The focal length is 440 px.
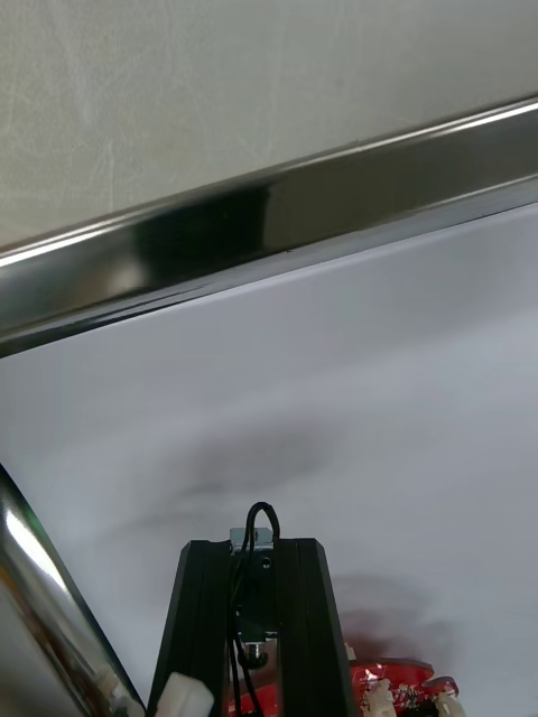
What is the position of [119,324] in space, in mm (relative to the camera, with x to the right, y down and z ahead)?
(-30, -5, 95)

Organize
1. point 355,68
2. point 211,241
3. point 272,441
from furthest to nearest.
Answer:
1. point 272,441
2. point 355,68
3. point 211,241

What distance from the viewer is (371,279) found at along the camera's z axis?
0.324 ft

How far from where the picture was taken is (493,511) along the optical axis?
0.425 ft

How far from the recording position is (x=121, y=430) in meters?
0.104

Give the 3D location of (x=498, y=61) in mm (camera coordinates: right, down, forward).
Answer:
(49, -58, 88)

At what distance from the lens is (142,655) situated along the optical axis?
5.21 inches

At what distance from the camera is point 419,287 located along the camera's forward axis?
101 millimetres

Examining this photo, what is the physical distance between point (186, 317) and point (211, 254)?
3.3cm

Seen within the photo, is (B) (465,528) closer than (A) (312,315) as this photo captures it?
No

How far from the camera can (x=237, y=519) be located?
0.388 feet

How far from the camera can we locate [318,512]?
121mm

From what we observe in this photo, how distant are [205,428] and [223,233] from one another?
57mm

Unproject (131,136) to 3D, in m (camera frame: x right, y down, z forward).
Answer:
(-0.025, -0.041, 0.085)

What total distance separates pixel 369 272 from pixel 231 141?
0.132 ft

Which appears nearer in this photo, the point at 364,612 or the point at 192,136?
the point at 192,136

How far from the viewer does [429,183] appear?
6.5cm

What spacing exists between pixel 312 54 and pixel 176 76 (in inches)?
1.03

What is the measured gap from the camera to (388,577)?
0.134 metres

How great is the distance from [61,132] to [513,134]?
0.078 meters

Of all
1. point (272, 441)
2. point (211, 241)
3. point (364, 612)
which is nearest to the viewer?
point (211, 241)

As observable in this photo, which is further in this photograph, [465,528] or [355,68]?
[465,528]

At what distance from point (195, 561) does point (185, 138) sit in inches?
3.46
